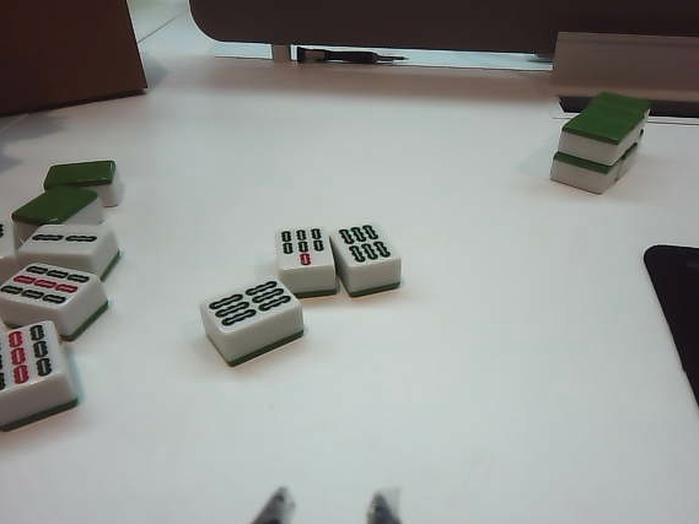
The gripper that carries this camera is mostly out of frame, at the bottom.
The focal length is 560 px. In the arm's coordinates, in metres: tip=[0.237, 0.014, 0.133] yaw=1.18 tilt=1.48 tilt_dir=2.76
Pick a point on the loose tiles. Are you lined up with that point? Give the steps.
Loose tiles: pixel (305, 276)
Going straight down, the gripper lands: below the picture
Offset right in the picture ≈ -0.040 m
Offset up in the picture ≈ 0.213 m
Picture right, in the arm's axes = (cos(yaw), sin(yaw)) = (cos(1.18), sin(1.18)) = (0.381, 0.925)
Picture up, in the arm's axes = (-sin(yaw), cos(yaw)) = (-0.925, 0.381)
Move = offset right · picture right + offset up · picture up = -0.040 · (0.381, 0.925) + 0.213 · (-0.925, 0.381) = (-0.212, 0.044) m
Target = tip + move = (0.237, 0.014) + (-0.212, 0.044) = (0.025, 0.058) m
Length of the move = √((-0.212)² + 0.044²) = 0.217 m
Lined up (within 0.02 m)? 0.217 ≥ 0.02, so no
